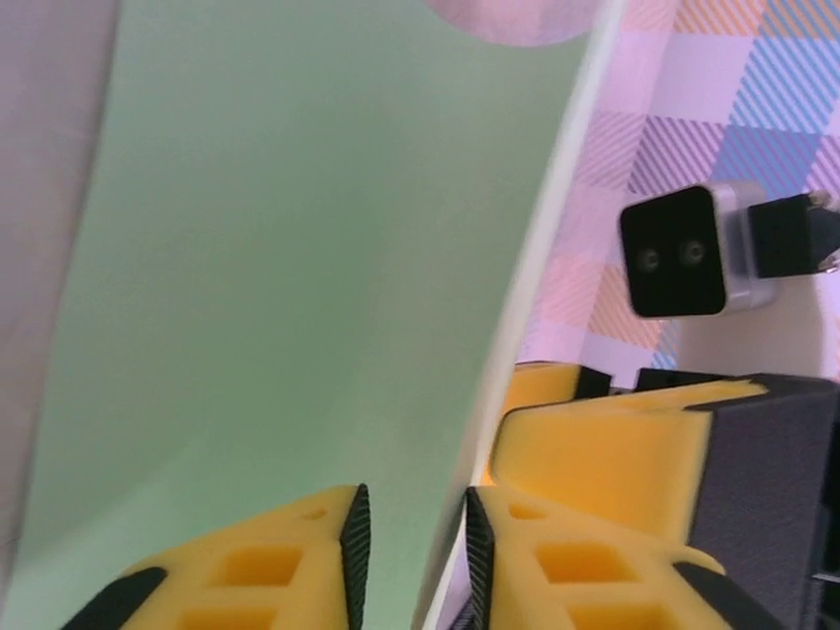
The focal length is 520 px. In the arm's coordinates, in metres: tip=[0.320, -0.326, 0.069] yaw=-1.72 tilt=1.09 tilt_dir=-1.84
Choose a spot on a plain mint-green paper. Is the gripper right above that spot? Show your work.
Plain mint-green paper: at (293, 386)
Where the gripper would land: (238, 432)
Error right in the image: about 0.016 m
Error up in the image: about 0.001 m
Image right, in the arm's axes = (cos(yaw), sin(yaw)) = (cos(-1.72), sin(-1.72)) = (-0.149, -0.989)
Image up, in the arm's axes = (-sin(yaw), cos(yaw)) = (0.989, -0.149)
Move = error right * image right + error up * image up = 0.016 * (-0.149, -0.989) + 0.001 * (0.989, -0.149) = (-0.001, -0.016) m
Target = tip + move = (0.320, -0.326) + (-0.001, -0.016) = (0.319, -0.342) m
Distance to move = sqrt((-0.001)^2 + (-0.016)^2) = 0.016 m
Lined up (within 0.02 m)? 0.016 < 0.02, so yes
